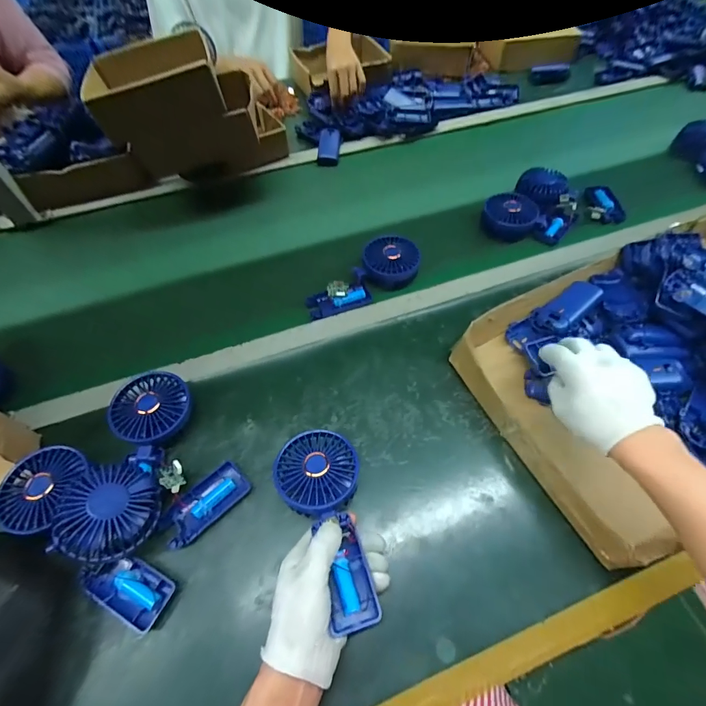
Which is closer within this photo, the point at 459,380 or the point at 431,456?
the point at 431,456

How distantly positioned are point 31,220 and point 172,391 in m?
0.560

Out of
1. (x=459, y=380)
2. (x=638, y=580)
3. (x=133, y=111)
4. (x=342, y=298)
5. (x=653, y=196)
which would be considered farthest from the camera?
(x=653, y=196)

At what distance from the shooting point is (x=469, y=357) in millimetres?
455

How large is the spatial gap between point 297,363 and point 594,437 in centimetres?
34.3

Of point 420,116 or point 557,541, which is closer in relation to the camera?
point 557,541

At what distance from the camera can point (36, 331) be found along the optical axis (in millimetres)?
485

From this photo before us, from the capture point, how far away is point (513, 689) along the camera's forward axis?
85.5cm

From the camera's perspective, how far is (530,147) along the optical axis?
85.6 centimetres

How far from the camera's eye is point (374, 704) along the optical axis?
327mm

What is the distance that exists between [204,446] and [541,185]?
680 mm

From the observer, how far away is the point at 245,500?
0.418m

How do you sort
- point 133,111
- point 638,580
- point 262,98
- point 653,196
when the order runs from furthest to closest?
point 262,98, point 653,196, point 133,111, point 638,580

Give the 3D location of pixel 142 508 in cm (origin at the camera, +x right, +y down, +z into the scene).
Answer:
(-20.8, 15.3, 37.2)

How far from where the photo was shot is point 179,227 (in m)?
0.796

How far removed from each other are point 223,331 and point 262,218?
287 millimetres

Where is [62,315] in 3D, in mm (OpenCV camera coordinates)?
(-382, -49, 495)

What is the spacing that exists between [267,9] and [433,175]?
0.659 meters

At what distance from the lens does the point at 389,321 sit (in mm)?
542

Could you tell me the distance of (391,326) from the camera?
0.538m

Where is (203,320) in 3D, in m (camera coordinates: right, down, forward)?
(-0.259, -0.057, 0.652)

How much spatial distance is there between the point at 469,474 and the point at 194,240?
0.724 m

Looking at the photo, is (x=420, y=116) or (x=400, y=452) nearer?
(x=400, y=452)
